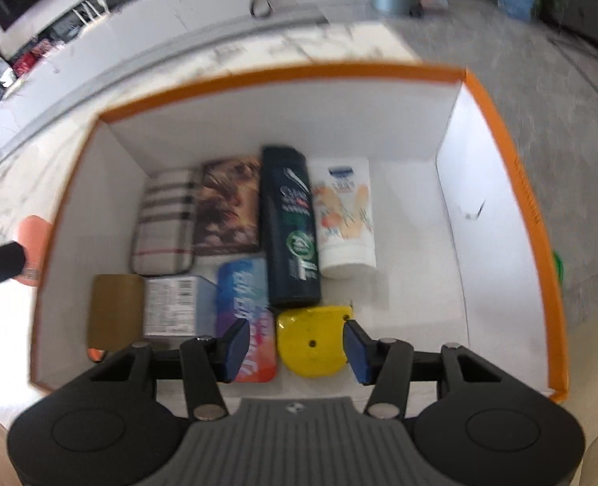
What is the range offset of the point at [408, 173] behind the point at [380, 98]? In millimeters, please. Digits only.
50
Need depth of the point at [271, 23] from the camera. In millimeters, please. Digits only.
1175
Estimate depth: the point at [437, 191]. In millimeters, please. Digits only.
250
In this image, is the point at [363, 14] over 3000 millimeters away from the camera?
no
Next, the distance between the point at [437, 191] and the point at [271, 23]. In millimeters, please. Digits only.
1420
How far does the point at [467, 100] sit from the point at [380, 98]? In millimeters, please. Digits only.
72
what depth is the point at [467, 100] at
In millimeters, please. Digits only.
190
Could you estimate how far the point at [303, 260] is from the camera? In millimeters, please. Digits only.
202
